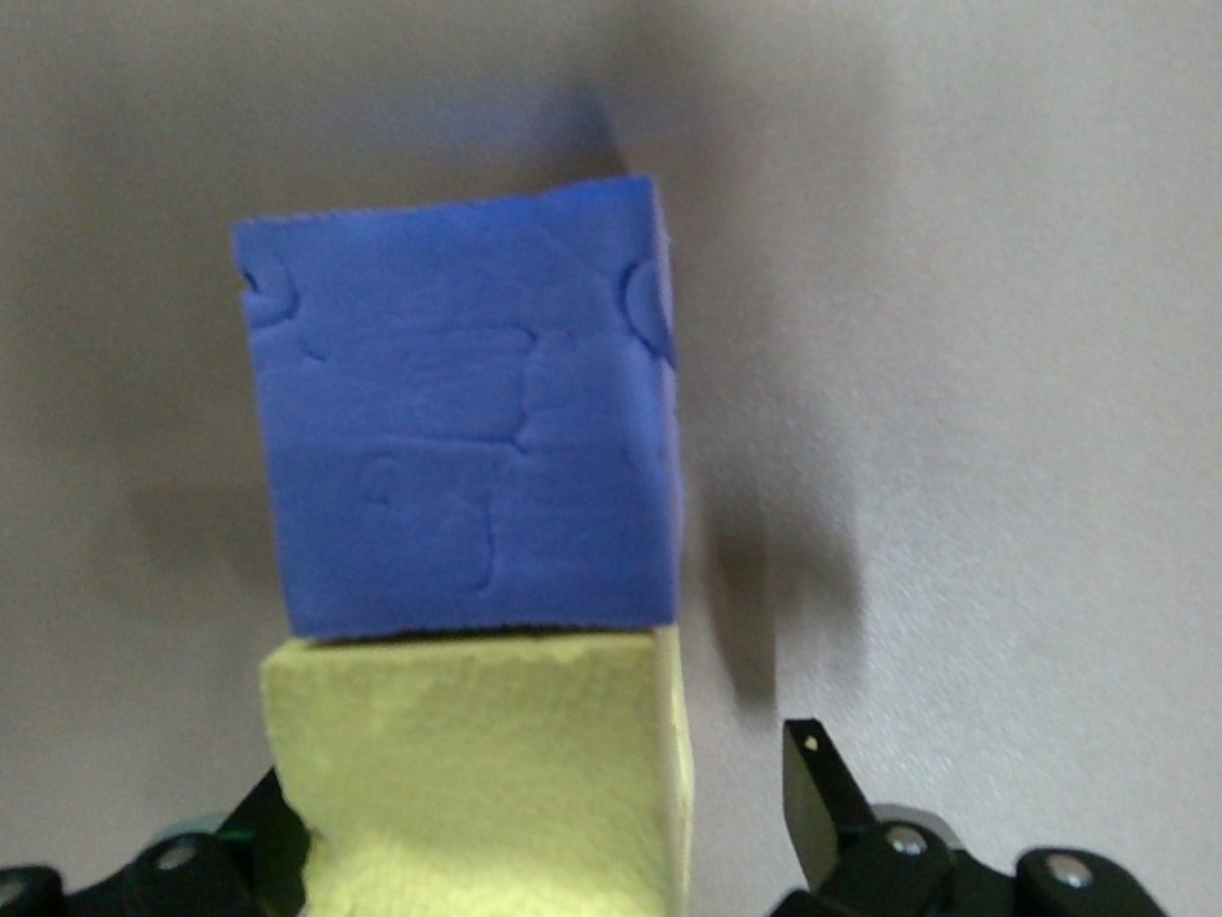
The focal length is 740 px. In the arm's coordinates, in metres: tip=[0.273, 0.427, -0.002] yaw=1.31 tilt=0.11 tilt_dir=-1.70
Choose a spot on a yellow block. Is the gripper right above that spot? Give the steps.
Yellow block: at (482, 774)
Going straight down, the gripper lands at: (566, 730)
Offset right in the image: about -0.003 m
Offset up in the image: about 0.022 m, after correcting for the viewing angle (in raw pixels, the point is below the landing spot)
Image right, in the arm's axes = (cos(yaw), sin(yaw)) = (cos(1.31), sin(1.31)) = (0.258, 0.966)
Image up, in the arm's axes = (-sin(yaw), cos(yaw)) = (-0.966, 0.258)
Move = offset right * image right + offset up * image up = -0.003 * (0.258, 0.966) + 0.022 * (-0.966, 0.258) = (-0.022, 0.003) m
Goal = tip + move = (0.273, 0.427) + (-0.022, 0.003) = (0.251, 0.430) m
Length of the move = sqrt((-0.022)^2 + 0.003^2) = 0.022 m
Lined up (within 0.02 m)? 0.022 >= 0.02, so no
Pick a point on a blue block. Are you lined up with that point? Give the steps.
Blue block: at (464, 362)
Going straight down, the gripper lands at: (566, 730)
Offset right in the image: about -0.004 m
Offset up in the image: about 0.081 m
Image right, in the arm's axes = (cos(yaw), sin(yaw)) = (cos(1.31), sin(1.31)) = (0.258, 0.966)
Image up, in the arm's axes = (-sin(yaw), cos(yaw)) = (-0.966, 0.258)
Move = offset right * image right + offset up * image up = -0.004 * (0.258, 0.966) + 0.081 * (-0.966, 0.258) = (-0.079, 0.017) m
Goal = tip + move = (0.273, 0.427) + (-0.079, 0.017) = (0.194, 0.444) m
Length of the move = sqrt((-0.079)^2 + 0.017^2) = 0.081 m
Lined up (within 0.02 m)? 0.081 >= 0.02, so no
